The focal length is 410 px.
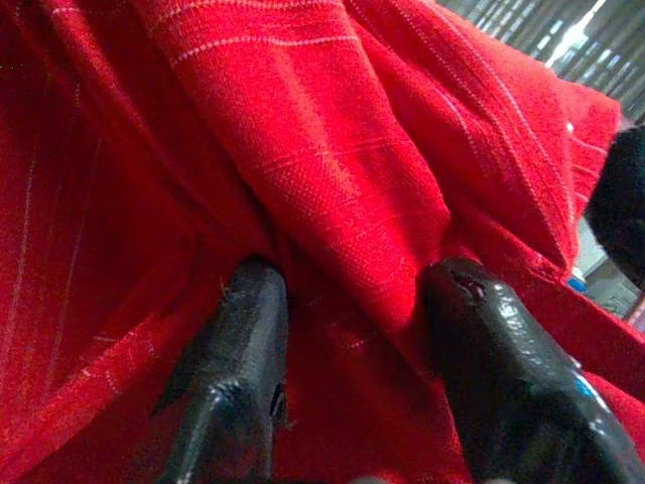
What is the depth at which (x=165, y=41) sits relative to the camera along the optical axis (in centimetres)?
7.4

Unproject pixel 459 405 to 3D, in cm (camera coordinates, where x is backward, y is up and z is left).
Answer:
(-7.7, -3.0, -2.5)

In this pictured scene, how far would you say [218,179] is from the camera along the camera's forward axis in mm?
85

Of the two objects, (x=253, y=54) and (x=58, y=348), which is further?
(x=58, y=348)

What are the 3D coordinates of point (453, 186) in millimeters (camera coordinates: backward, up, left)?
(-96, 14, -30)

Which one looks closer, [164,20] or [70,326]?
[164,20]

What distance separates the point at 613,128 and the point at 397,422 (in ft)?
0.306

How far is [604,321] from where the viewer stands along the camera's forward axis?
0.310ft

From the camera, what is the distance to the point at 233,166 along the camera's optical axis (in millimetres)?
83

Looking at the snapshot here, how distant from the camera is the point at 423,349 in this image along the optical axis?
0.089 metres

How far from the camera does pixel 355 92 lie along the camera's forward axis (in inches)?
3.51

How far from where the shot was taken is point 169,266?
100 millimetres

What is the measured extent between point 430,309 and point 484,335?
22 mm

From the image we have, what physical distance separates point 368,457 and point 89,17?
0.110 m

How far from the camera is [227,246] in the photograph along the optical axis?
94 mm

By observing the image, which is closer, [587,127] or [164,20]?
[164,20]

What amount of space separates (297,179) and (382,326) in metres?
0.035

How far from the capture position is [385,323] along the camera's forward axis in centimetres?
8.6

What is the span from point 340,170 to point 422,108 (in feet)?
0.089

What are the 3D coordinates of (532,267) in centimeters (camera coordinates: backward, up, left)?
(-9.6, -0.5, -4.9)
